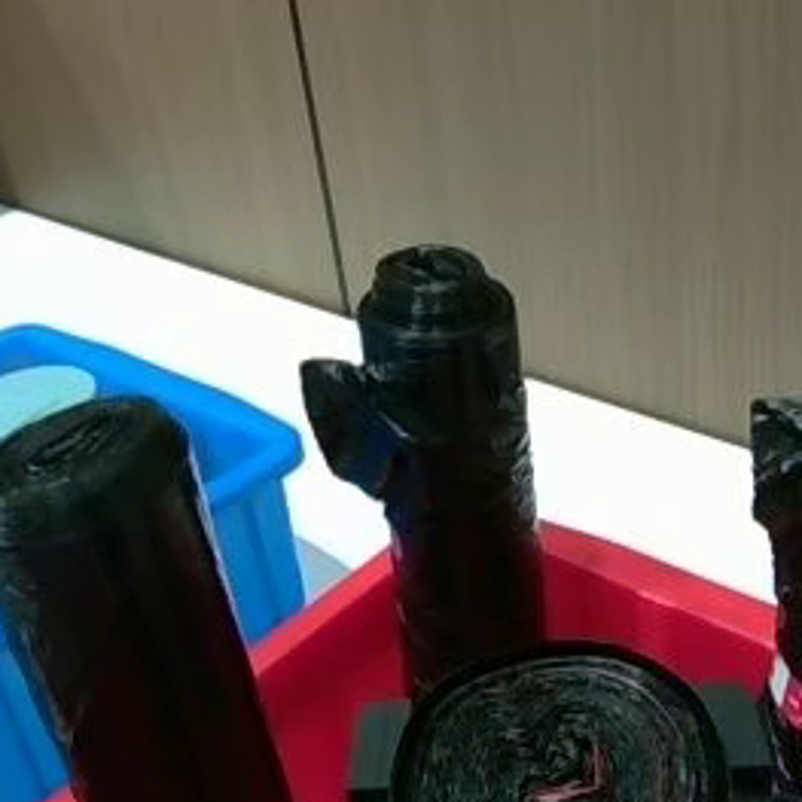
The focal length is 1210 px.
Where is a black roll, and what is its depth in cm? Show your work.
Pixel: (422, 422)
Opposite edges: (343, 478), (528, 459)
Size in pixels = √((528 - 343)² + (478 - 459)²) = 186 px
Real size ≈ 4.6 cm
Distance = focal length × real size / size in pixels = 1210 × 4.6 / 186 = 29.9 cm
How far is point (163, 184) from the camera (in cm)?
69.2
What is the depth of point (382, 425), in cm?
28.1
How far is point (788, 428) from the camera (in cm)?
22.5
